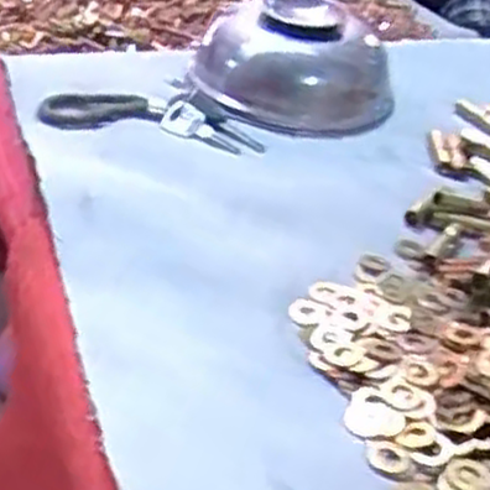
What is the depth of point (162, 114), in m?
0.578
